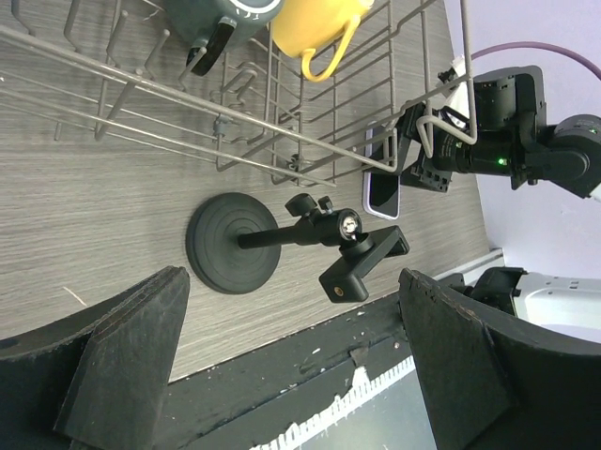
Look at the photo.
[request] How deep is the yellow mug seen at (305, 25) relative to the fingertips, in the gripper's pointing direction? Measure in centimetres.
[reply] 33.4
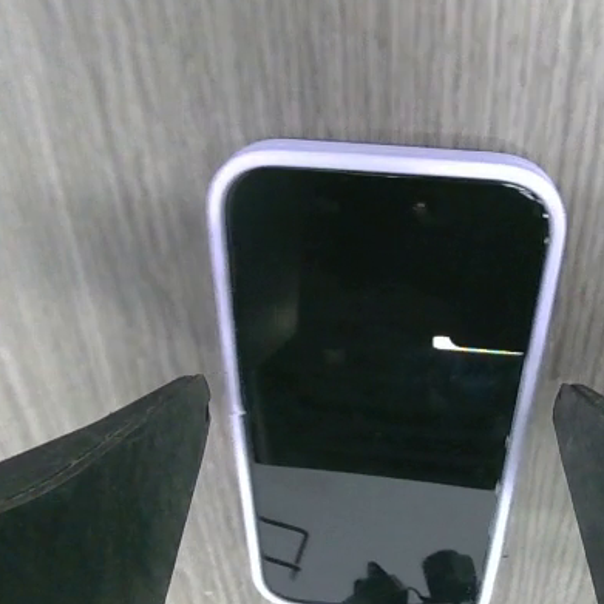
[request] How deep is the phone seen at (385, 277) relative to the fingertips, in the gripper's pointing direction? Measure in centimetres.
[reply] 1.3
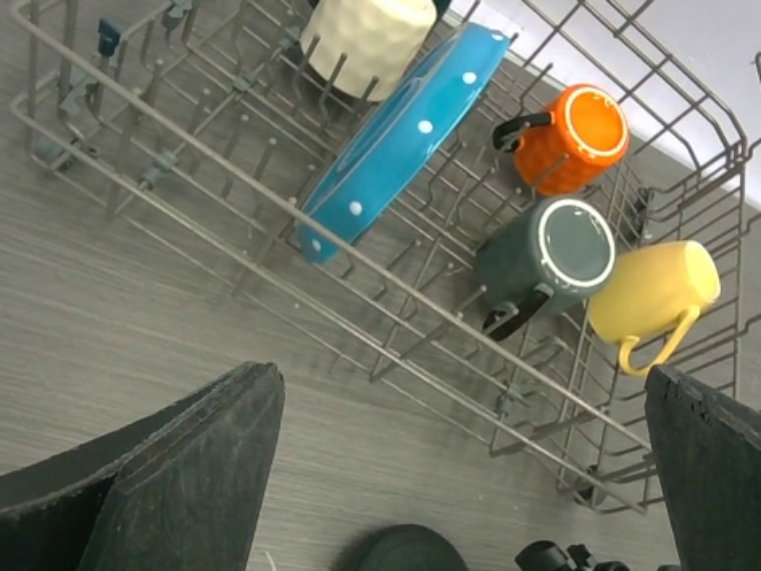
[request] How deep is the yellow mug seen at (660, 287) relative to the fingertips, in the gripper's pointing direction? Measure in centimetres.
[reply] 26.8
